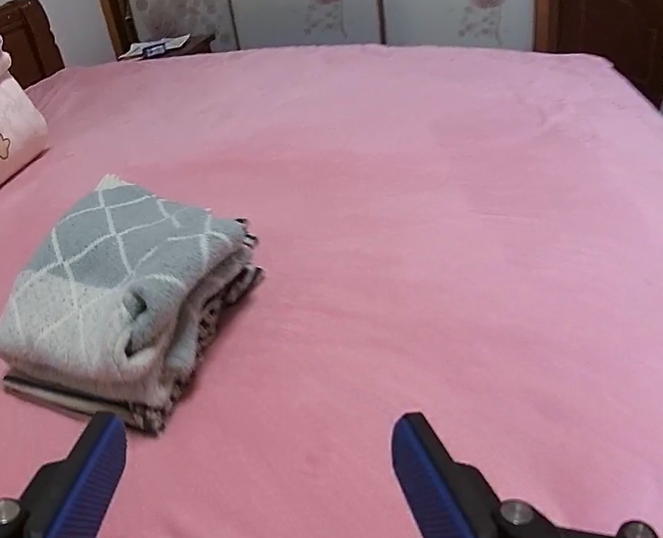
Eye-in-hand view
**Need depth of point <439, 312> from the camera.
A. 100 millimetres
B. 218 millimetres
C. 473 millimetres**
C.

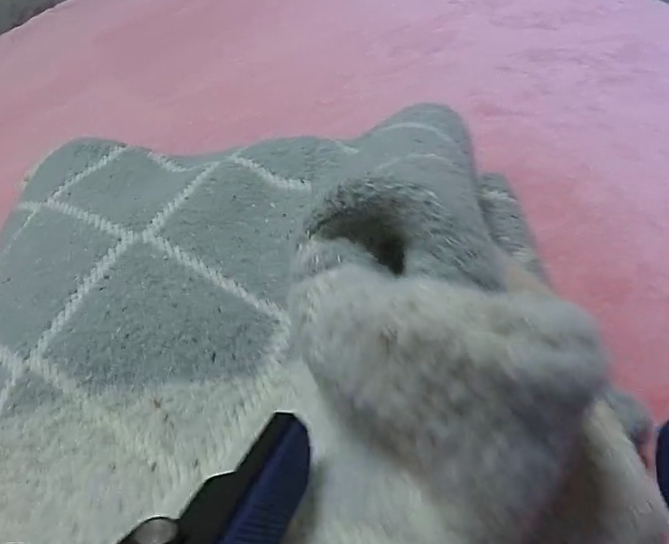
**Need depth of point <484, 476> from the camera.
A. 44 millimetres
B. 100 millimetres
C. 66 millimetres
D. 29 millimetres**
B.

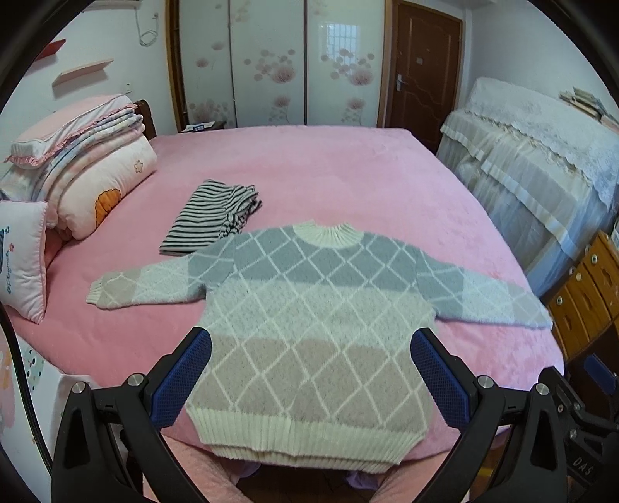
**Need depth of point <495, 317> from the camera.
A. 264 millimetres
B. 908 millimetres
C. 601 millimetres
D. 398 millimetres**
D.

